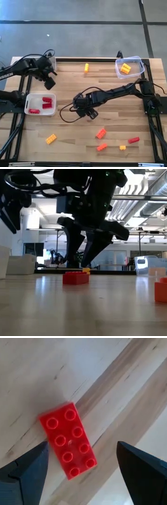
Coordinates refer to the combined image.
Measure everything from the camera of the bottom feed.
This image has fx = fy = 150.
my fingertips and the red two-by-four studded block at (68,441): how far apart? 0.023 m.
